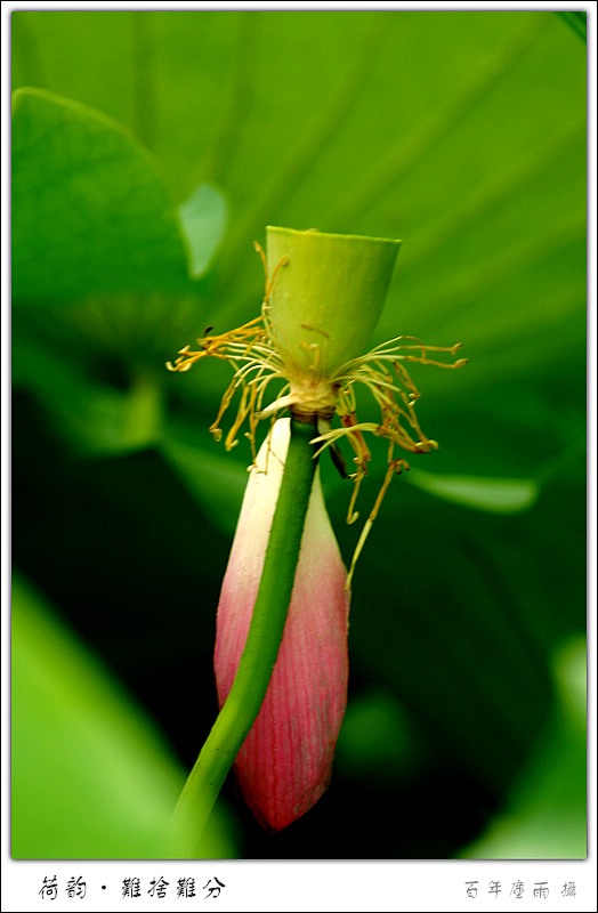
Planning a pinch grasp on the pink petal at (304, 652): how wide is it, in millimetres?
34mm
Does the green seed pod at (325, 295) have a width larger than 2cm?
yes
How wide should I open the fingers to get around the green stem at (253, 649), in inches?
0.3in
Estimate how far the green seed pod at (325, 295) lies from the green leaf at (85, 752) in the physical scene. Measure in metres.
0.158m
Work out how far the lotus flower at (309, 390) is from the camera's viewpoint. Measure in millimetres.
409mm
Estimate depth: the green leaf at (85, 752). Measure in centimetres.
28.0cm
